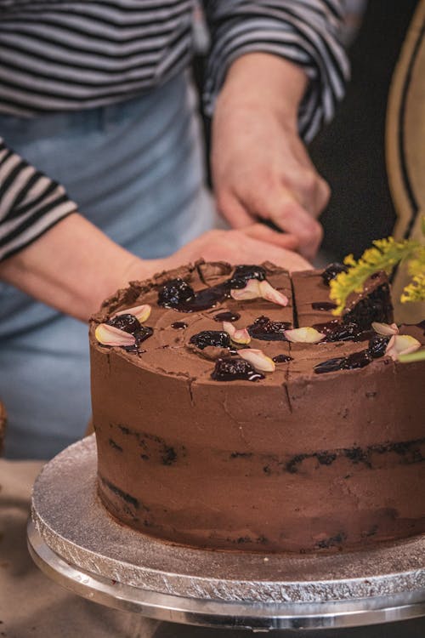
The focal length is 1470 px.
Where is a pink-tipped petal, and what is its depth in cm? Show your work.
Position in the image: (113, 336)
Endpoints: (95, 331), (135, 341)
Apparent size = √((135 − 95)² + (341 − 331)²) = 41 px
Physical size ≈ 2.5 cm
Distance from the camera = focal length × physical size / apparent size = 1470 × 2.5 / 41 = 89.6 cm
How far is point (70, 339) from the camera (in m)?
1.281
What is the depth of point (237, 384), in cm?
82.9
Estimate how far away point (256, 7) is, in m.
1.269
